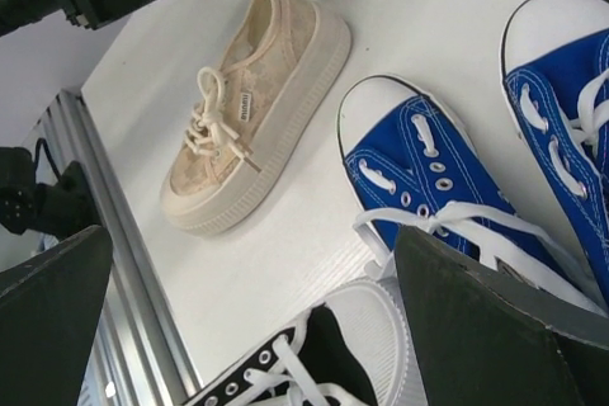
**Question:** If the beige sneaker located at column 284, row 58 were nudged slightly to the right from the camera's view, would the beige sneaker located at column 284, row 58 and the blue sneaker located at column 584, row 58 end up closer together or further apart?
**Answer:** closer together

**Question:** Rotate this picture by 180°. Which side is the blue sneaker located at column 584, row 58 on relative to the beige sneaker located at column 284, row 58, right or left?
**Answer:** left

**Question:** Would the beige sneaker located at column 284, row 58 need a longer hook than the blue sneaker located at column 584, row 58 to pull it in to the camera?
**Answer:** yes

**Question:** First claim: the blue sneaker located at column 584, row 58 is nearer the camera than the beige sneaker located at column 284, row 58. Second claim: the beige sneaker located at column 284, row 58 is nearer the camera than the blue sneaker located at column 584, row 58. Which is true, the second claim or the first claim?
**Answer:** the first claim

